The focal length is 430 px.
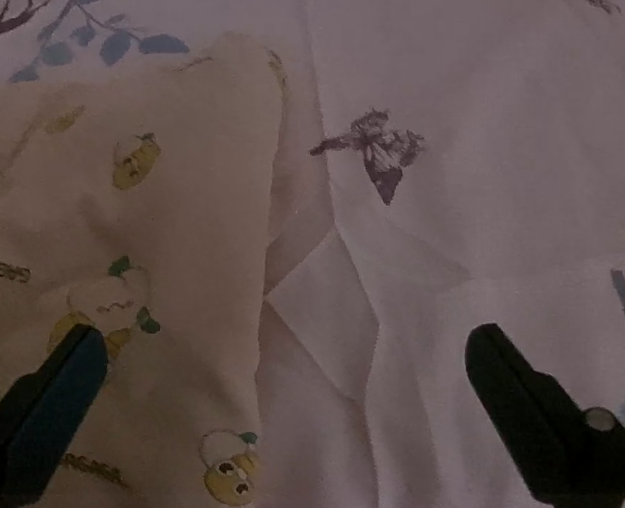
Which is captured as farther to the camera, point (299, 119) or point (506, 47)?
point (506, 47)

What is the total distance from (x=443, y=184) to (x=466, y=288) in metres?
0.050

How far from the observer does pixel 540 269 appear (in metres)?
0.166

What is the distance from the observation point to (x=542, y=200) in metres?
0.182

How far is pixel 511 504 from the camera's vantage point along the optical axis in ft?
0.407

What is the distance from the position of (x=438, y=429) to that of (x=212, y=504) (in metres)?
0.078

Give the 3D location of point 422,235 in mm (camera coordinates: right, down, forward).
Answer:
(45, -7, 173)

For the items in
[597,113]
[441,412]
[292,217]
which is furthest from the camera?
[597,113]

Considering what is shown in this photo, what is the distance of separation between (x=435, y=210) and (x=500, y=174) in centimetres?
4.2

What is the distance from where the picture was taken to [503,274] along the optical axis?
16.6 cm

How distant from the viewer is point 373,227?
0.170 m

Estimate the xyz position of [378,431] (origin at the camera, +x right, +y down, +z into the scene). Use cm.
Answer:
(2.2, 6.0, 13.4)

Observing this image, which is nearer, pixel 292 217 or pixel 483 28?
pixel 292 217

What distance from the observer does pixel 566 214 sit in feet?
0.585

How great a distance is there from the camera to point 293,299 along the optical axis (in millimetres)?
158

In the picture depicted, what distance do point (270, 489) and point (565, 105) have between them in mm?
246

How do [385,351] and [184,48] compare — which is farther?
[184,48]

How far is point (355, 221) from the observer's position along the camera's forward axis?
17.2 cm

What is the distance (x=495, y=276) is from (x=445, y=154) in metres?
0.065

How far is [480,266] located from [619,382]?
8.3 centimetres

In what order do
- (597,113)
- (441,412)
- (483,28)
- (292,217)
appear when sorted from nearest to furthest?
(441,412)
(292,217)
(597,113)
(483,28)

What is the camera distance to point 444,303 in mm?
160

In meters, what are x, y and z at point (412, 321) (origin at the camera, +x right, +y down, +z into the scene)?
(0.037, 0.025, 0.154)
